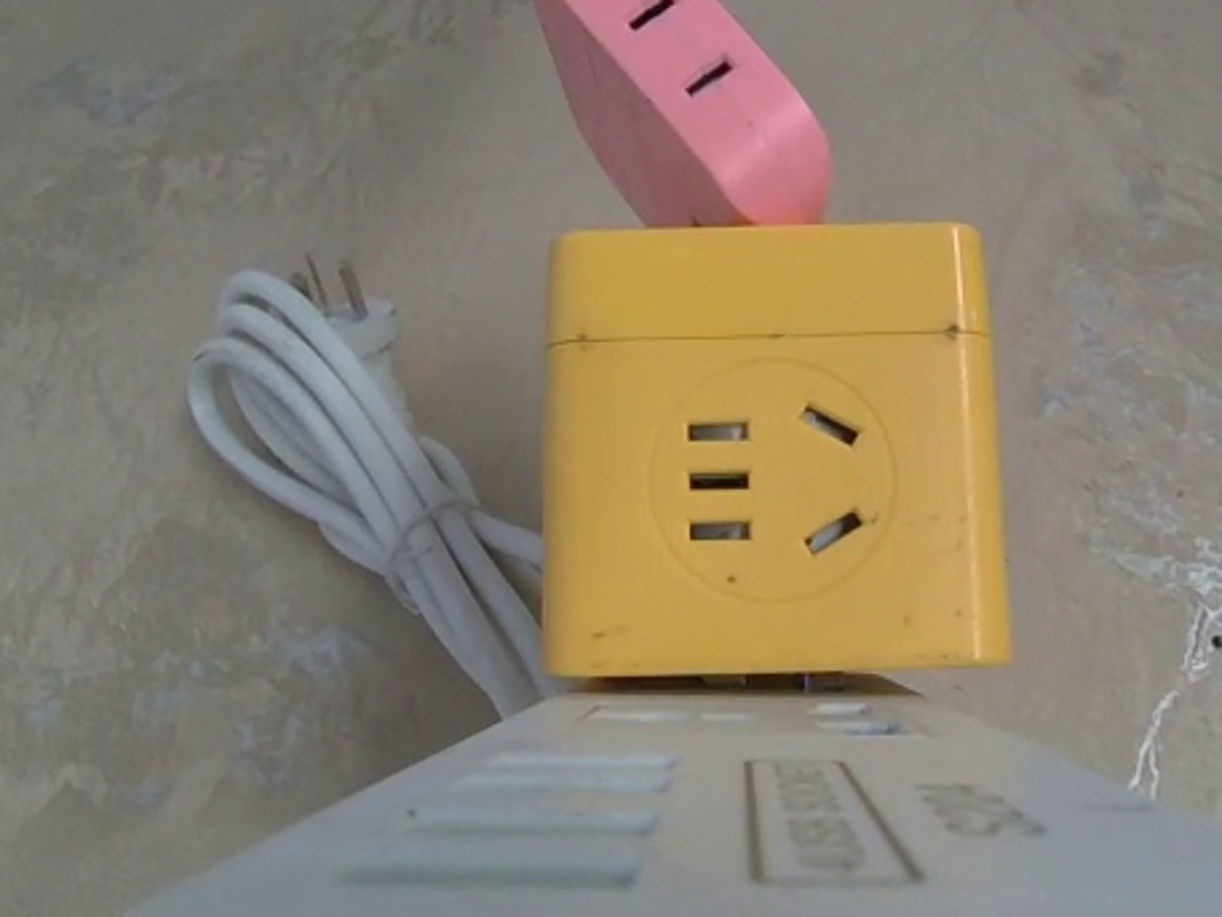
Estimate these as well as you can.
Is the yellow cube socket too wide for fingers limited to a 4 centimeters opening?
Yep
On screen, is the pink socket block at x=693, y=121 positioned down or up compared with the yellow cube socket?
Up
